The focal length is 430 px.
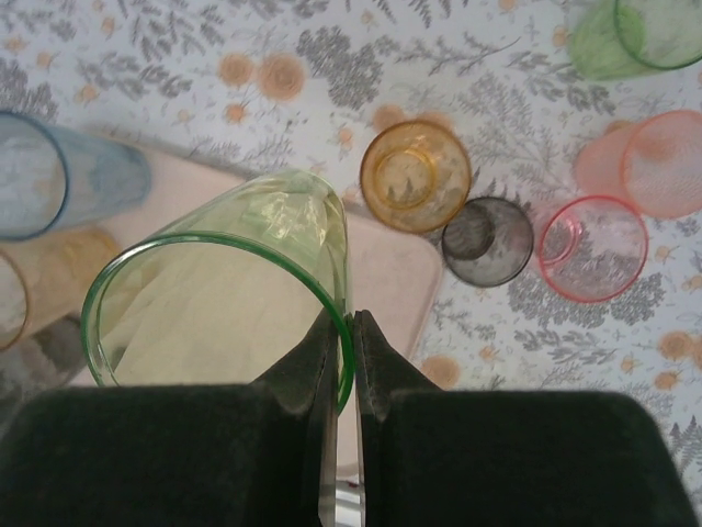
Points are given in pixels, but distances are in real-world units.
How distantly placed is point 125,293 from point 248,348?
51mm

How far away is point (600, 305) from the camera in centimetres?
42.9

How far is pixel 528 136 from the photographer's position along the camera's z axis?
400 mm

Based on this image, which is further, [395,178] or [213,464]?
[395,178]

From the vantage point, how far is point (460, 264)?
417 mm

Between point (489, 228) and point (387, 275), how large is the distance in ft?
0.35

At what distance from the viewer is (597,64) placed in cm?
34.9

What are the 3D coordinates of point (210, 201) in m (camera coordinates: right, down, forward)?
(-0.137, -0.058, 0.411)

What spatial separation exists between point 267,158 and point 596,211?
0.30m

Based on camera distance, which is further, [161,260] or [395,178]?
[395,178]

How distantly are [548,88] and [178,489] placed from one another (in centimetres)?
44.4

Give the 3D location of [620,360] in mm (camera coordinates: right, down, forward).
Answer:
(274, 101, 439)

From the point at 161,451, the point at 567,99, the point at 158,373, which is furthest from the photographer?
the point at 567,99

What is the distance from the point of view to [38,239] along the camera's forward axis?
1.042 feet

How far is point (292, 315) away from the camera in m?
0.18

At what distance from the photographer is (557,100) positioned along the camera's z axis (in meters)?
0.39

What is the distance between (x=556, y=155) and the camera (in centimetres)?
40.2
